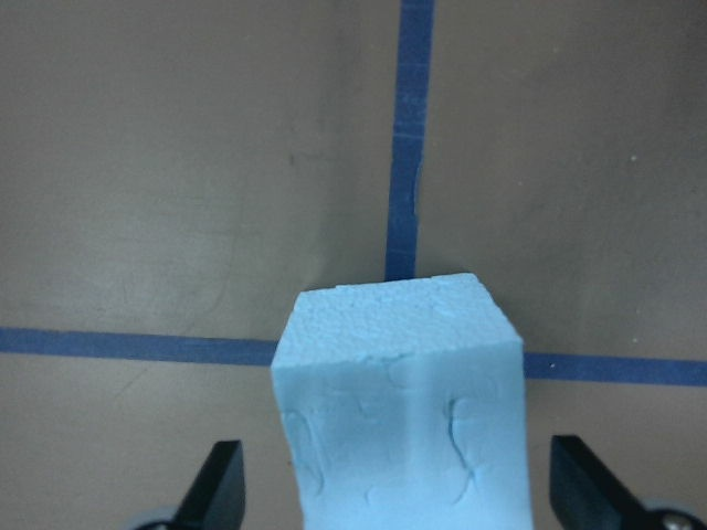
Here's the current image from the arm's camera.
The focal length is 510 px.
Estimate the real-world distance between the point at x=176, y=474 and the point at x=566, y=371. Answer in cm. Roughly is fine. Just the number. 15
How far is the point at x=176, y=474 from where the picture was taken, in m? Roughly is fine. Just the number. 0.20
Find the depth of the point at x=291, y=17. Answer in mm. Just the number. 153
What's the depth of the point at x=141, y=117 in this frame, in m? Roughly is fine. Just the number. 0.16
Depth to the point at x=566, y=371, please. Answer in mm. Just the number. 182
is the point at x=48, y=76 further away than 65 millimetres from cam Yes
